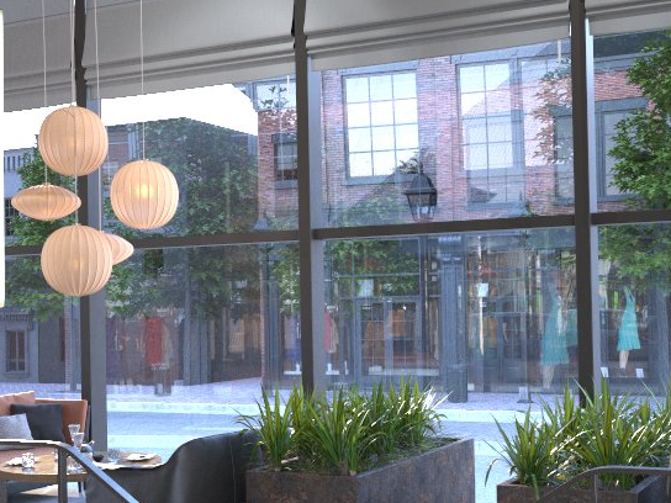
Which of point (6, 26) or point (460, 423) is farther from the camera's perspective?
point (460, 423)

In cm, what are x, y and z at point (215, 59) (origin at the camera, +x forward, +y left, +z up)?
(846, 92, 147)

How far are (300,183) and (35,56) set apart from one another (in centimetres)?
279

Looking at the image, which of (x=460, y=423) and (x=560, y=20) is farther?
(x=460, y=423)

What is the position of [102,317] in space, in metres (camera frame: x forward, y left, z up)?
(9.11, 1.93, -0.55)

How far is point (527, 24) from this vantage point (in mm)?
7365

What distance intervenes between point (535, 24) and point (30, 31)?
14.5 ft

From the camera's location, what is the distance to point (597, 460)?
212 inches

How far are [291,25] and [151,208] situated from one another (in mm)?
1812

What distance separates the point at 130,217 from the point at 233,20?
190cm

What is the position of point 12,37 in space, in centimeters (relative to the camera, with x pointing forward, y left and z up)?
(945, 275, 182)

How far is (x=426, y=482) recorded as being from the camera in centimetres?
663

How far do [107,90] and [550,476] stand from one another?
5.12 meters

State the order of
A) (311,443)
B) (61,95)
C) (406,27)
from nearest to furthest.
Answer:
(311,443) < (406,27) < (61,95)

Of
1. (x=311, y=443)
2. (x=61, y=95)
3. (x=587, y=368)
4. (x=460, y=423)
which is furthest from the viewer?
(x=460, y=423)

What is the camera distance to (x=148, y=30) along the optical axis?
28.8ft

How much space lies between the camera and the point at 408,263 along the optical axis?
2429 centimetres

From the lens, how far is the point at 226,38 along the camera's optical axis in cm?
839

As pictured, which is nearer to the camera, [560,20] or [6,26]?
[560,20]

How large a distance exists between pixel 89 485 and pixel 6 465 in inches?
54.6

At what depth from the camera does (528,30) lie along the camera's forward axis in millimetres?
7393

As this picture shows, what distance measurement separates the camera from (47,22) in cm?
928

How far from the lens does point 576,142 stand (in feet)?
23.5
